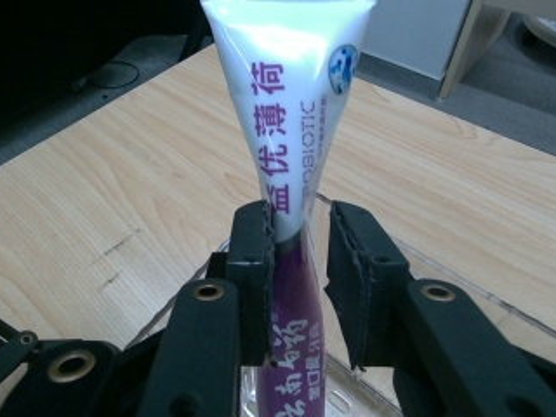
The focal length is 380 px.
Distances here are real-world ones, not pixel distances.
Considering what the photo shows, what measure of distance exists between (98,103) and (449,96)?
131.2cm

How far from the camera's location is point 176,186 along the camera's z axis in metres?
0.30

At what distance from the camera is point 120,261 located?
25.6 cm

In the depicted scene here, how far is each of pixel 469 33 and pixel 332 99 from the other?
1317mm

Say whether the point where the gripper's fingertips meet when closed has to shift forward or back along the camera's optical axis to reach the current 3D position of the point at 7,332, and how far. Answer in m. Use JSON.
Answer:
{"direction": "forward", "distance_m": 0.066}

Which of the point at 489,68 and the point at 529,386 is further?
the point at 489,68

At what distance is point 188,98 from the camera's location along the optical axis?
37.4 cm

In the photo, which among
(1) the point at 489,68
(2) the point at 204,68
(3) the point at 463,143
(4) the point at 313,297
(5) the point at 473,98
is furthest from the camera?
(1) the point at 489,68

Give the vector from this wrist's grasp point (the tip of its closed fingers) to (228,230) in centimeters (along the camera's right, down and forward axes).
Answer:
(-4.1, 0.9, 15.7)

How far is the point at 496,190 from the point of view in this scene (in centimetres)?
29.0

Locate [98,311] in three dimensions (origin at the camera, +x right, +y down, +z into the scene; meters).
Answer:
(-0.113, 0.065, 0.234)

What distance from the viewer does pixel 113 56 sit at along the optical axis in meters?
1.49

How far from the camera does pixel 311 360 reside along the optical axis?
10.6 cm

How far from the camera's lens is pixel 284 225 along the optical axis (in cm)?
9.1

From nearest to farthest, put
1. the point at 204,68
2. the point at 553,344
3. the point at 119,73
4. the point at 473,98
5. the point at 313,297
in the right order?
the point at 313,297, the point at 553,344, the point at 204,68, the point at 473,98, the point at 119,73

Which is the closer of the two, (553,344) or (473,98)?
(553,344)

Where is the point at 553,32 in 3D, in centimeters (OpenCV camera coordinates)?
(99.0, -63.5, 137.8)

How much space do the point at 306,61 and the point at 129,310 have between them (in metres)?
0.21

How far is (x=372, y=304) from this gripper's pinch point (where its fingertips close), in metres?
0.04

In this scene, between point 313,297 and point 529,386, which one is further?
point 313,297

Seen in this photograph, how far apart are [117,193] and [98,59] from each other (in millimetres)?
1399

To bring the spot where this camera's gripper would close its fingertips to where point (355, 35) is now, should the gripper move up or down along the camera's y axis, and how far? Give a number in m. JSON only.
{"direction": "up", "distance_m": 0.042}

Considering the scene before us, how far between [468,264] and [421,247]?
3.1 centimetres

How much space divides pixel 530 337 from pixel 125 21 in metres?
1.64

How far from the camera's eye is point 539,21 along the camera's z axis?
4.678ft

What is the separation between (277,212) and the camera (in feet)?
0.29

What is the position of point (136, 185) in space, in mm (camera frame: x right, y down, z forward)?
(-114, -19, 301)
